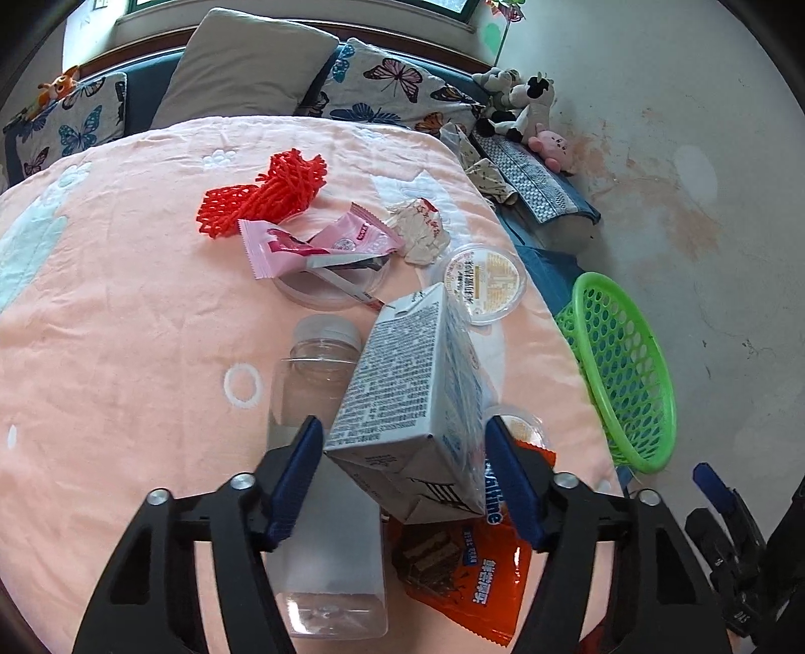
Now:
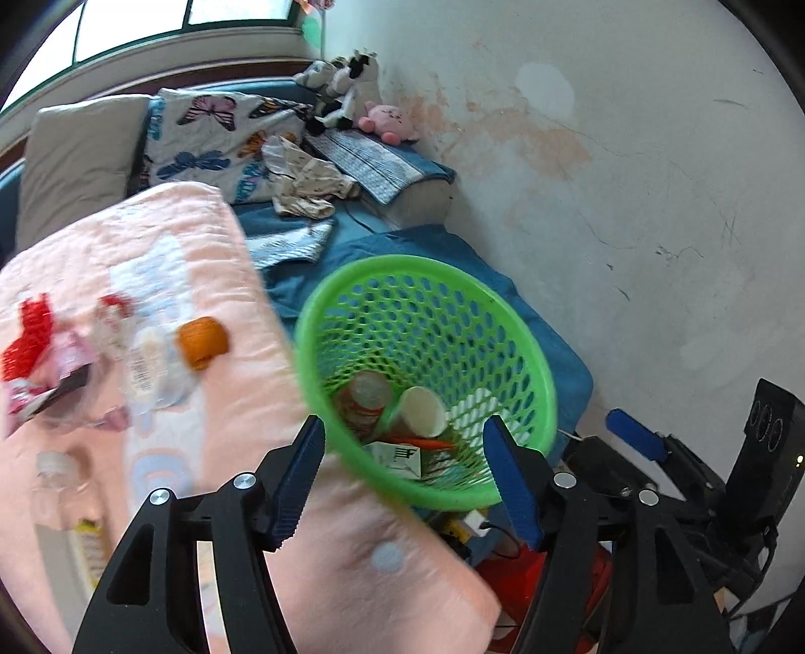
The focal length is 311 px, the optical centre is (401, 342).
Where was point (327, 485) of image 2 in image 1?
[586, 427]
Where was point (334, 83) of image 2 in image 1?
[512, 94]
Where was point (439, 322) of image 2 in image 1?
[606, 341]
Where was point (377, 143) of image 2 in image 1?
[541, 165]
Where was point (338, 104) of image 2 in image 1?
[512, 116]
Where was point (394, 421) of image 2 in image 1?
hidden
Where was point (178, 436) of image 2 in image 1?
[482, 355]
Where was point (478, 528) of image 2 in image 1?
hidden
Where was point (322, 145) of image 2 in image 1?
[488, 147]
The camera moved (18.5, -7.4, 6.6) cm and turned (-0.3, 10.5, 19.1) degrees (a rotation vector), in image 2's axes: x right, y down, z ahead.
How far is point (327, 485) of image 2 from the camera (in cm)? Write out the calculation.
Same point in image 1: (586, 427)
Lens distortion: too large to triangulate
Depth ≈ 19.3 cm
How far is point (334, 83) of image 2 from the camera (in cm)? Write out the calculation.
Same point in image 1: (512, 94)
Lens distortion: too large to triangulate
Depth ≈ 85.0 cm
